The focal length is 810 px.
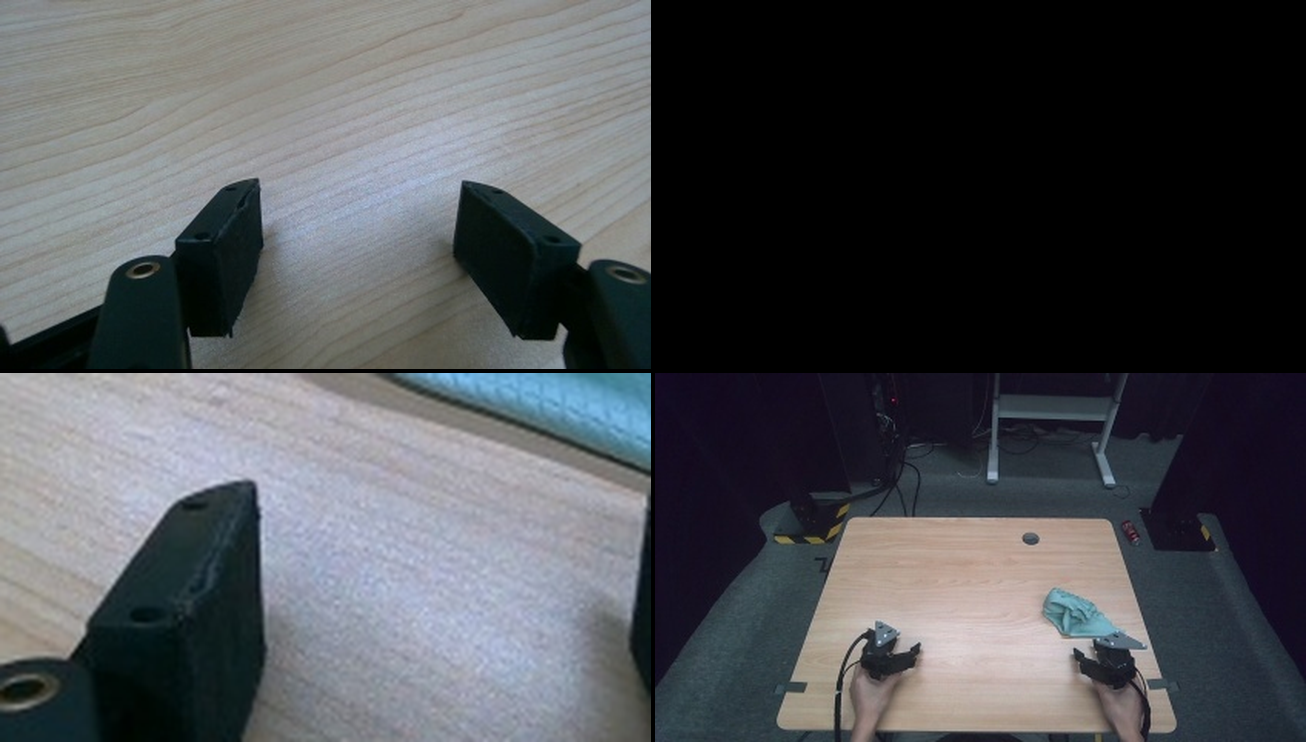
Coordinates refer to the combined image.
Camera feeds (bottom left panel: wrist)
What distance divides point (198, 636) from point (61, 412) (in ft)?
0.24

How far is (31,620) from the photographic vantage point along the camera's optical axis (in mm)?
113

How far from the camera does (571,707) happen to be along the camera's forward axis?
0.10 metres

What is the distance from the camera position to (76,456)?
12.5cm

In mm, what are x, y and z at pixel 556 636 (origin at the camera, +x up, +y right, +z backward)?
(-10, 31, -107)

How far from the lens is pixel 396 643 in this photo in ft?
0.36

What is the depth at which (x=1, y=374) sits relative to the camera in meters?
0.13

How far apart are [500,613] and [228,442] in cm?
4.9

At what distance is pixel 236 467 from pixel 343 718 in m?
0.04

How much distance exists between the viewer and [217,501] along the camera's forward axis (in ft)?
0.30

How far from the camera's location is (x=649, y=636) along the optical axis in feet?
0.31

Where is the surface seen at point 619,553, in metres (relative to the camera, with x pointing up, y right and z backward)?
(0.001, 0.042, -0.112)

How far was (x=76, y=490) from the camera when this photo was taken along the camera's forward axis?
0.402ft

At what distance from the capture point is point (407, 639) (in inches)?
4.28

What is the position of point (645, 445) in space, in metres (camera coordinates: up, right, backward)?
(0.017, 0.047, -0.116)

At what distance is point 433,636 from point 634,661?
2.7cm
